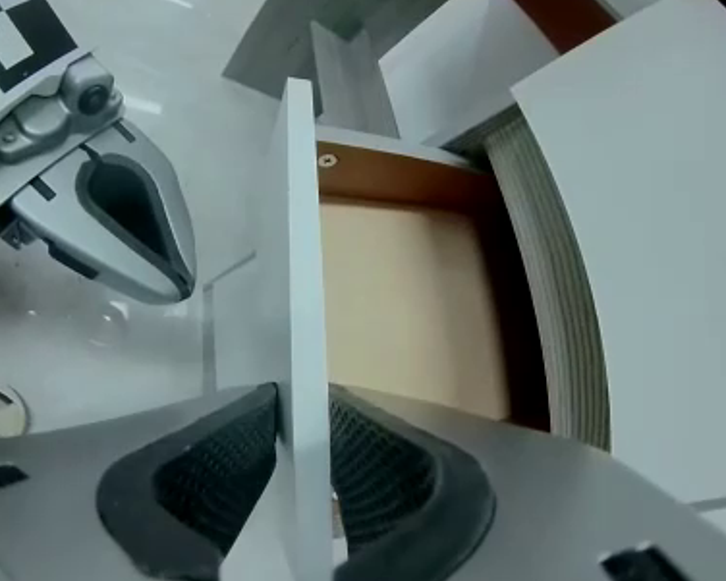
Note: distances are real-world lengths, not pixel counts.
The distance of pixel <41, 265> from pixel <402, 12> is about 913 millimetres.
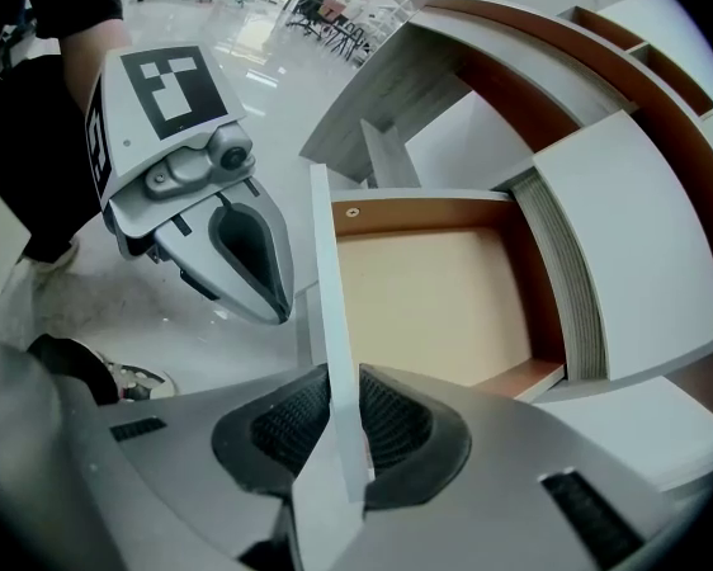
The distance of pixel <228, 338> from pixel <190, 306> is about 109 millimetres.
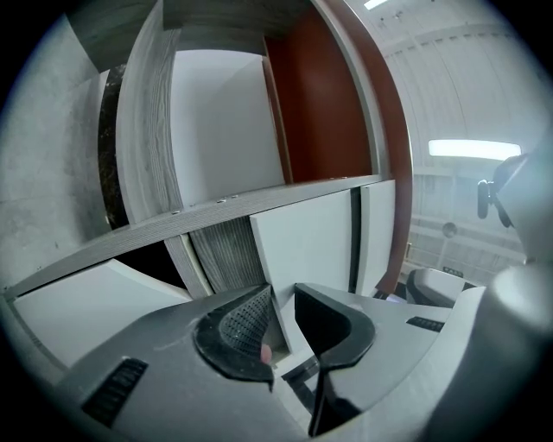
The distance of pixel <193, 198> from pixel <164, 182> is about 156 millimetres.
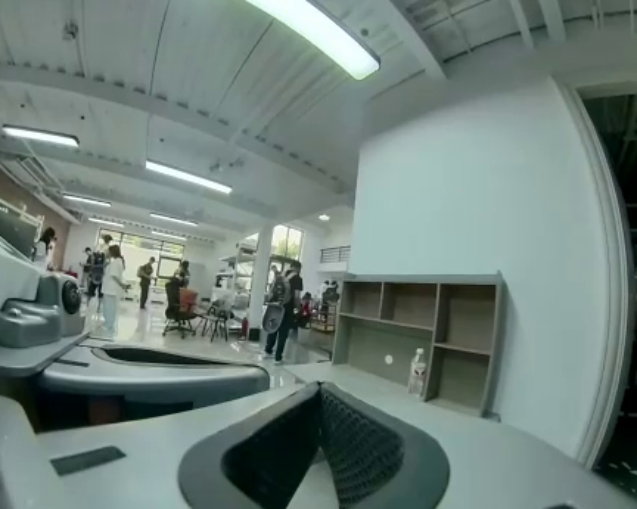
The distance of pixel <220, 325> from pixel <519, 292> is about 4849 millimetres.
